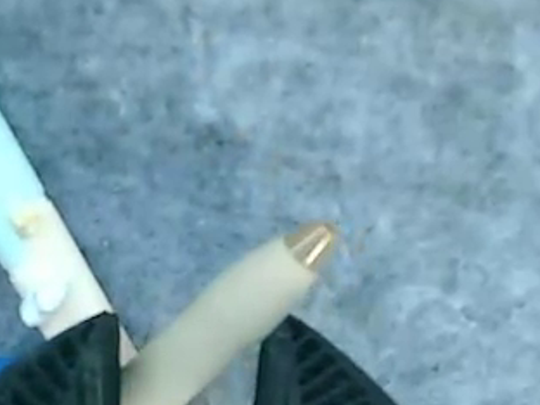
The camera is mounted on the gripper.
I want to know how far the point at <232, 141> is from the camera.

0.129 m.

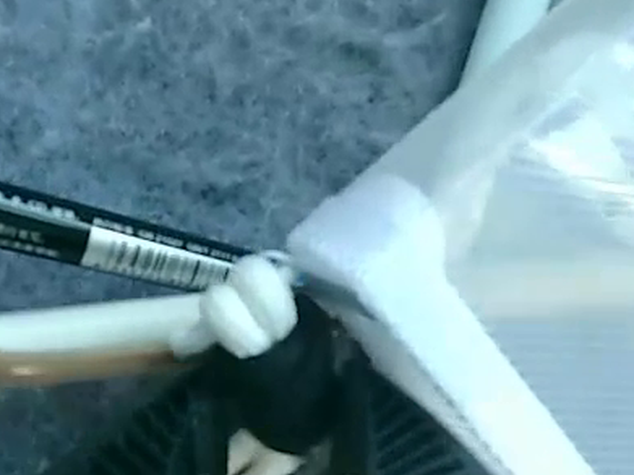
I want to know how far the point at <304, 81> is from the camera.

0.153 m.

